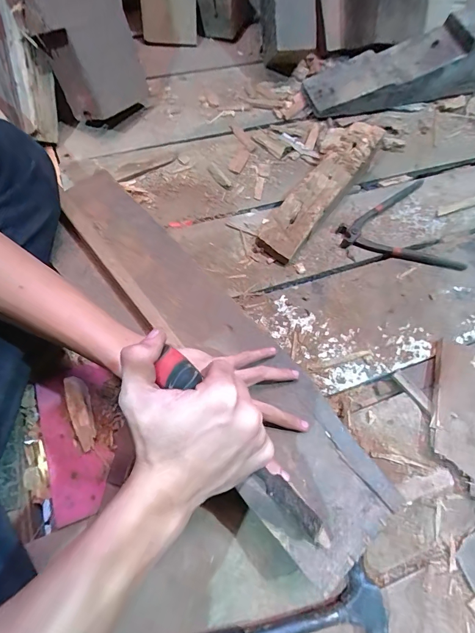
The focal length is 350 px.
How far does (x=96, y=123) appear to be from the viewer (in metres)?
0.674

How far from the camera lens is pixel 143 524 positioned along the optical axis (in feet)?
0.714

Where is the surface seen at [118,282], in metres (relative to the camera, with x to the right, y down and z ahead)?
(-0.143, -0.041, 0.419)

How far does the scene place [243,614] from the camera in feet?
1.287

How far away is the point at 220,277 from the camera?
0.546 meters

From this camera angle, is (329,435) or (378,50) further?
(378,50)

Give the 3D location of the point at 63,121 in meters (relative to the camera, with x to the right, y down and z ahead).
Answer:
(-0.334, -0.375, 0.673)

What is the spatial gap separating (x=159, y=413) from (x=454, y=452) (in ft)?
1.361

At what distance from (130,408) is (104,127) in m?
0.652

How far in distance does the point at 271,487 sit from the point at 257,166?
562mm

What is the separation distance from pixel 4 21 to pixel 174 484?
736 millimetres

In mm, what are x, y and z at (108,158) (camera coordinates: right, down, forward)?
(-241, -296, 657)

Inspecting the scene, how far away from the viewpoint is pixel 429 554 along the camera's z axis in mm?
424

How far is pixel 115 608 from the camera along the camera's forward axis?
0.673 ft

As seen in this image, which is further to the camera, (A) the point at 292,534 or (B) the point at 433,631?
(B) the point at 433,631

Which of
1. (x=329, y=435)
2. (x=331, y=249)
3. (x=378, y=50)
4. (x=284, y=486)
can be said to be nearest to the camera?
(x=284, y=486)

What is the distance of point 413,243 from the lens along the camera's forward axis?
1.990 feet

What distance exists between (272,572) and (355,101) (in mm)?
816

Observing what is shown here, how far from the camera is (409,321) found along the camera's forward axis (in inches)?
21.48

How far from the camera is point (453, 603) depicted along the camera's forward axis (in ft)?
1.332

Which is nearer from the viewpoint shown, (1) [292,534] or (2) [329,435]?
(1) [292,534]

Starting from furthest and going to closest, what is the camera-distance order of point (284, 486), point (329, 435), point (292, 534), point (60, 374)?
point (60, 374) → point (329, 435) → point (292, 534) → point (284, 486)
